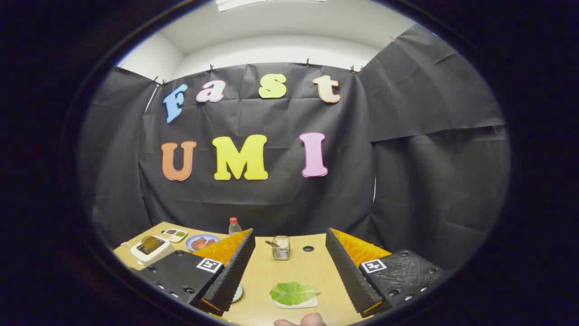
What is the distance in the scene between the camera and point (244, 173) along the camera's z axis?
2.875 ft

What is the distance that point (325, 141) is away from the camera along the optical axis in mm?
902

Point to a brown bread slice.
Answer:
[150,244]

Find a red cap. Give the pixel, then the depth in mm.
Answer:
(233, 220), 538 mm

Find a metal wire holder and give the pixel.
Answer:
(281, 247)

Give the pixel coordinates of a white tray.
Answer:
[296,303]

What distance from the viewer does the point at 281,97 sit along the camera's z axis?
88.9cm

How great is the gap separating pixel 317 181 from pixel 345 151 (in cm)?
29.5

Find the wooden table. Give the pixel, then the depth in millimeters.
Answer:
[312, 267], 461 millimeters

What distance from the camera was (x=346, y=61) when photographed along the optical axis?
2.823ft

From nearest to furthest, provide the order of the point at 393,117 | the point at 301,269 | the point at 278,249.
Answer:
the point at 301,269 < the point at 278,249 < the point at 393,117

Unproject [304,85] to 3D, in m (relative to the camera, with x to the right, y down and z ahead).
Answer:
(0.078, -0.668, 0.905)

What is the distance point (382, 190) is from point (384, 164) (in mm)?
200

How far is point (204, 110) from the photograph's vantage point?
81.9cm

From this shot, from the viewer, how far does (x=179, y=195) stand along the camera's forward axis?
77.1 cm

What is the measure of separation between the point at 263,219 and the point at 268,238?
0.179 meters

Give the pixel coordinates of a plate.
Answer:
(238, 293)

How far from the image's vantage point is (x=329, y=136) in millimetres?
894

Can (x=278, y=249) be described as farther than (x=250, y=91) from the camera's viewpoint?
No

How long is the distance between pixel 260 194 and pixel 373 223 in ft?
2.661

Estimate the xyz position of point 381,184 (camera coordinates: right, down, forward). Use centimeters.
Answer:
(57.2, 14.2, 82.6)

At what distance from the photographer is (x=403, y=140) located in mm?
623

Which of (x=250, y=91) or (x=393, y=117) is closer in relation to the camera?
(x=393, y=117)
